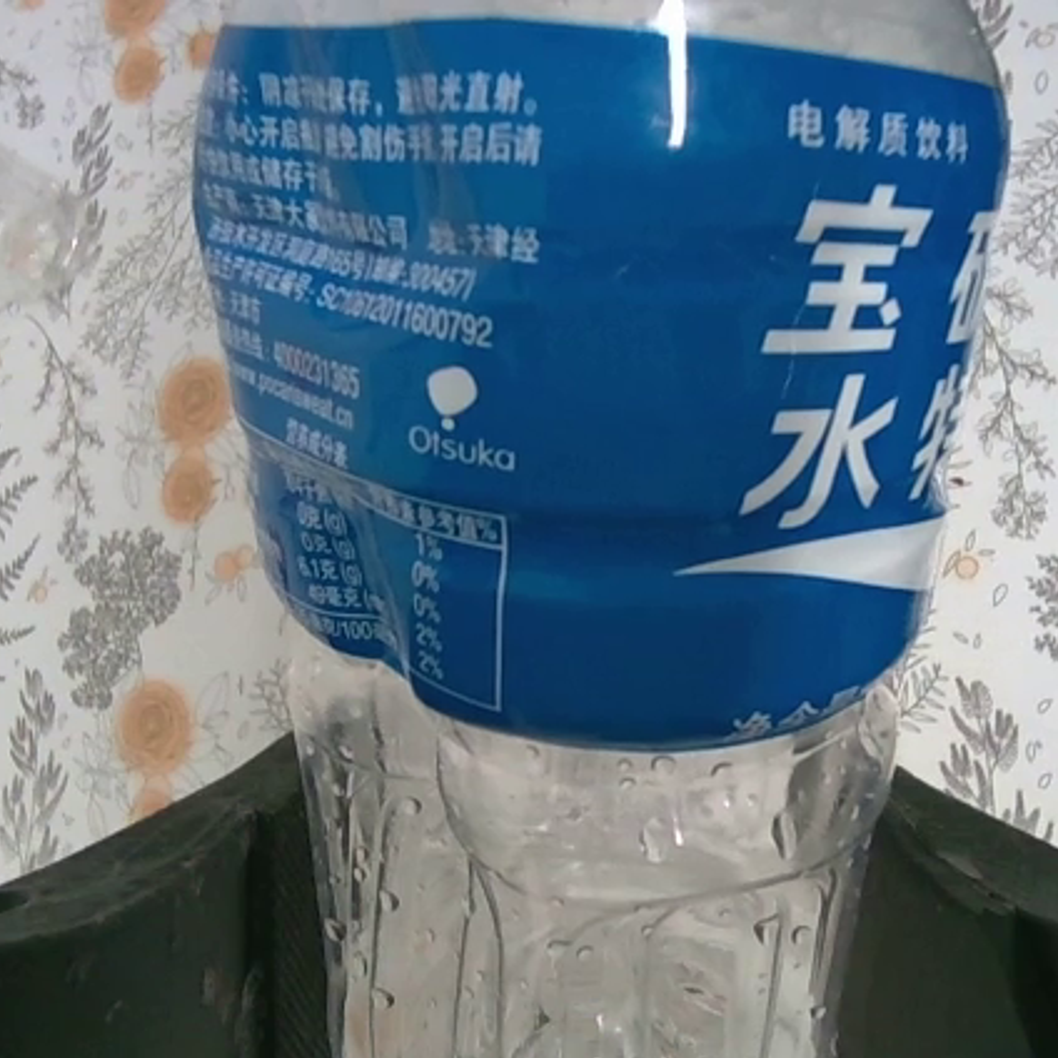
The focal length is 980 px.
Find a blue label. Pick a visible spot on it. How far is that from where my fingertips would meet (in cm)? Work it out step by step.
Where the fingertips would meet: at (582, 724), depth: about 14.9 cm
Blue label: at (597, 313), depth: about 5.6 cm
Forward = object depth - fingertip depth = 5.6 - 14.9 = -9.3 cm
Right of the fingertips: about 0.0 cm
Down from the fingertips: about -3.5 cm
Distance = sqrt(forward^2 + right^2 + down^2) = sqrt((-9.3)^2 + 0.0^2 + (-3.5)^2) = 9.9 cm
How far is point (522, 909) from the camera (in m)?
0.088
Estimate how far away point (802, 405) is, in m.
0.061
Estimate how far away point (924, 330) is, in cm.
6.3
